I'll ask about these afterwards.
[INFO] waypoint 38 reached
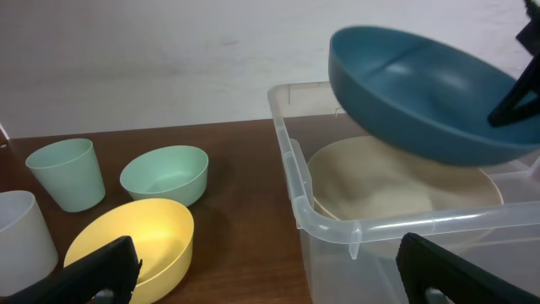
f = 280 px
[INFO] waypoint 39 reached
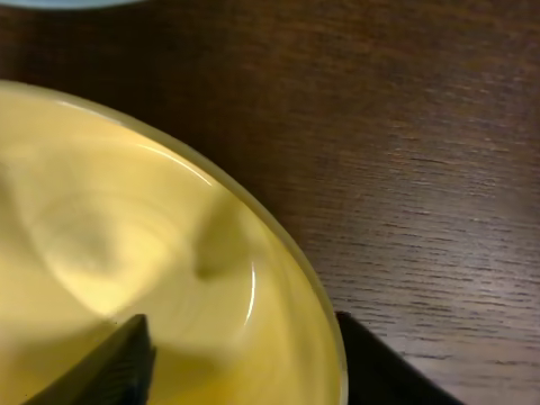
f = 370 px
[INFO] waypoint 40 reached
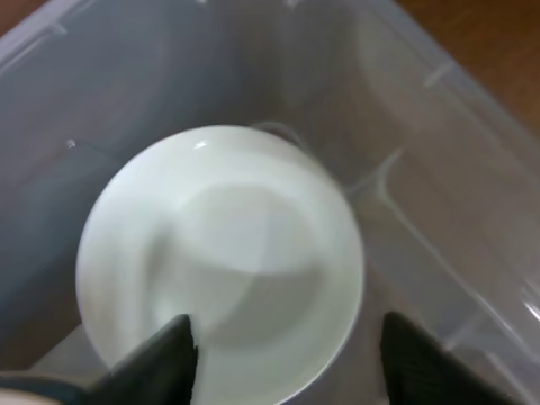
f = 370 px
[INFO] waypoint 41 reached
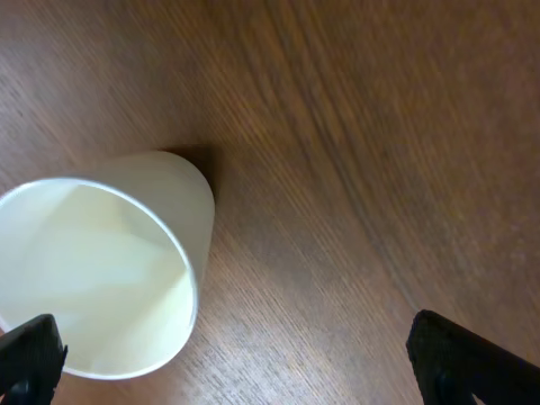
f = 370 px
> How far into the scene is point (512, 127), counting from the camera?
Roughly 17.1 cm
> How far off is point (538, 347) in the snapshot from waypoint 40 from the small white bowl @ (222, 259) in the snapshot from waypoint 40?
Roughly 18.7 cm
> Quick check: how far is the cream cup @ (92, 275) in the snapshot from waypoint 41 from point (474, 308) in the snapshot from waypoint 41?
Roughly 19.4 cm
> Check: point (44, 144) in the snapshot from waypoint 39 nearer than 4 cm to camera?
No
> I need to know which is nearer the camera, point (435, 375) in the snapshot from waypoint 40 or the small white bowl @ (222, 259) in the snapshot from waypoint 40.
Point (435, 375) in the snapshot from waypoint 40
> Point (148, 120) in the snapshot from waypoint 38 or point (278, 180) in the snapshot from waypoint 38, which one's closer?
Point (278, 180) in the snapshot from waypoint 38
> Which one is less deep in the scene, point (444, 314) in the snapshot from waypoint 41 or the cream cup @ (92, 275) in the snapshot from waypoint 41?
The cream cup @ (92, 275) in the snapshot from waypoint 41
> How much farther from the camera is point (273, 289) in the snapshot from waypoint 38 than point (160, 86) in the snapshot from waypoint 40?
10.9 cm
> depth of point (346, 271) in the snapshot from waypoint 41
Roughly 20.0 cm
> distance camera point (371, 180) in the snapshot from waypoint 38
Roughly 36.8 cm
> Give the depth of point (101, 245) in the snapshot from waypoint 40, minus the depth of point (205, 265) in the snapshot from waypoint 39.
6.0 cm
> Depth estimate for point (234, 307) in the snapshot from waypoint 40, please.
Roughly 19.5 cm
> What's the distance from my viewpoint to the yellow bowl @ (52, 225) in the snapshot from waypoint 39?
Roughly 9.9 cm
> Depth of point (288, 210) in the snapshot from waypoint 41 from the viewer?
Roughly 19.0 cm
